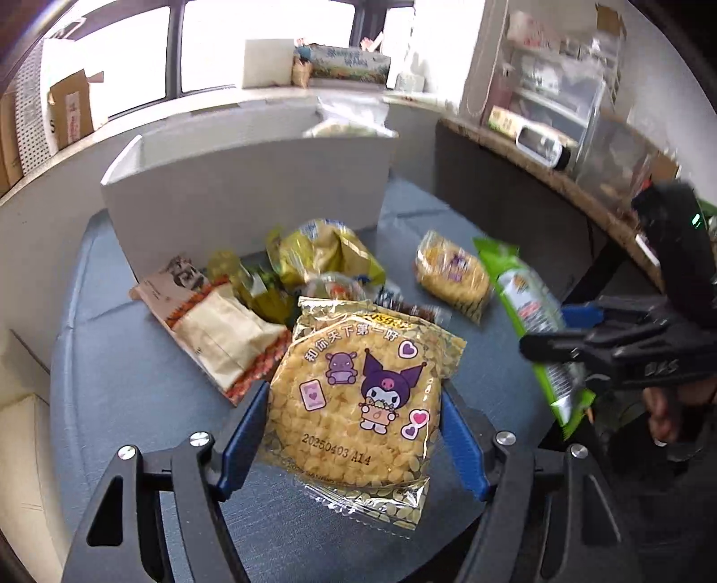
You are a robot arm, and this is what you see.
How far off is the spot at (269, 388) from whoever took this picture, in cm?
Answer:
I'd estimate 11.2 cm.
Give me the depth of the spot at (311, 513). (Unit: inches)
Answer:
5.2 in from the camera.
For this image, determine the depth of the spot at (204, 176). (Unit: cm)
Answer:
The spot at (204, 176) sits about 18.3 cm away.
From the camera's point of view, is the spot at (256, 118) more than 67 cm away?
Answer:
no
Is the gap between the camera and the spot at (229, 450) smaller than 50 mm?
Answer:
no
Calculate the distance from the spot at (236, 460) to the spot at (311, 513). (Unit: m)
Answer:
Somewhere around 0.098 m.
